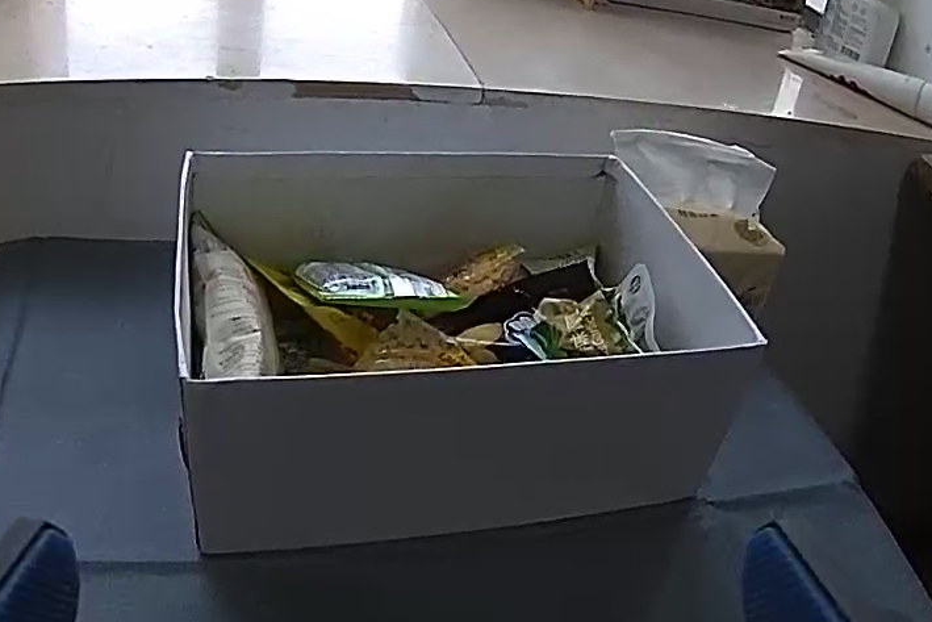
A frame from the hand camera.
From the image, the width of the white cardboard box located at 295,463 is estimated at 12.1 in.
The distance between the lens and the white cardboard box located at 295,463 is 14.0 in.
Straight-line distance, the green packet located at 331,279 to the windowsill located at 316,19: 13.8 in.
